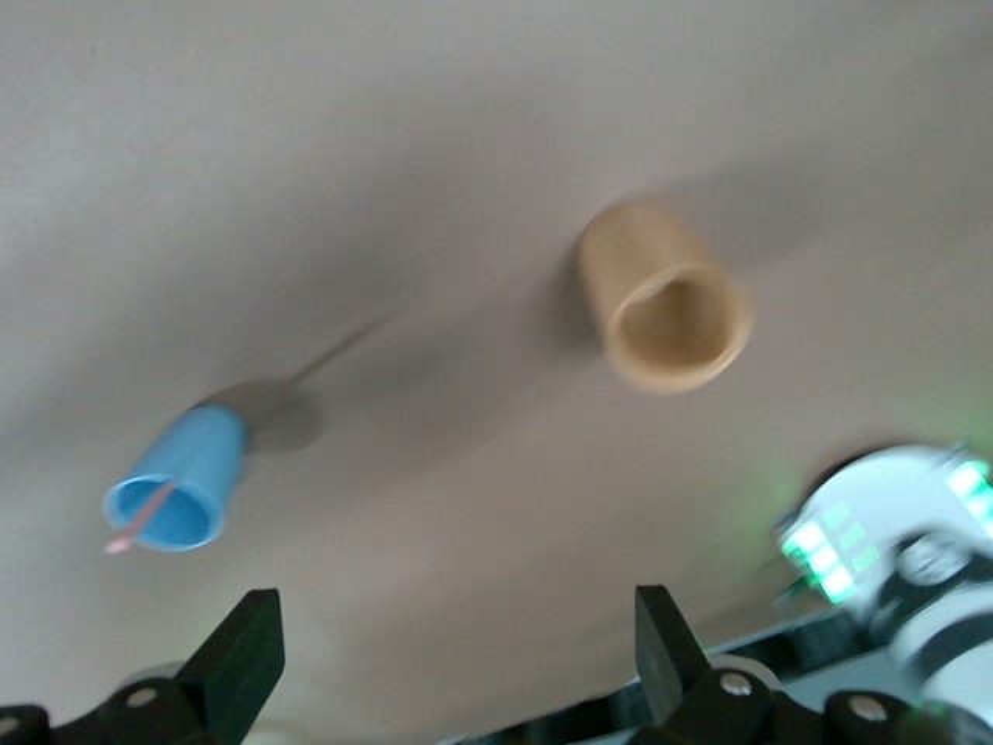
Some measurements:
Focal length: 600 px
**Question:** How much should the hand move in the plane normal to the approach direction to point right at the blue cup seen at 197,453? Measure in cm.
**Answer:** Left by 21.6 centimeters and down by 3.4 centimeters.

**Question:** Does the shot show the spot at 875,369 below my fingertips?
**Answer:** No.

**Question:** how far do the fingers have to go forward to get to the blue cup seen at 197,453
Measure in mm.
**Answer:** 290 millimeters.

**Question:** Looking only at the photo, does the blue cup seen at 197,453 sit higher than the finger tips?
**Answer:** Yes.

